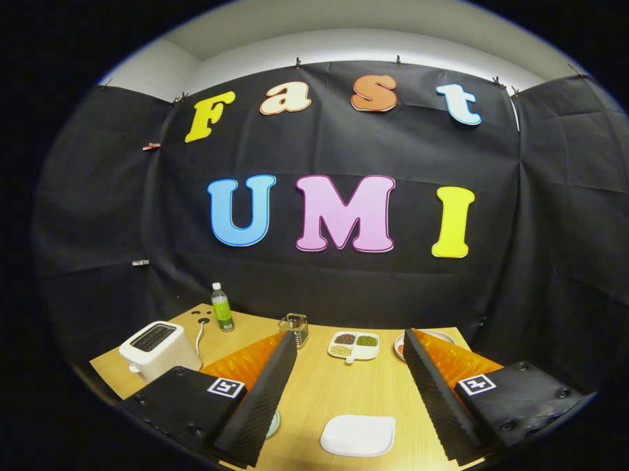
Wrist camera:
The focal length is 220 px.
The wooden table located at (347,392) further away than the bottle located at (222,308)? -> no
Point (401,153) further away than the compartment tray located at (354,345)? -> yes
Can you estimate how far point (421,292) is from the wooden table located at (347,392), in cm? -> approx. 52.5 centimetres
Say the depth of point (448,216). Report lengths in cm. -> approx. 71.2 centimetres
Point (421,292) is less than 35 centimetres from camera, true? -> no
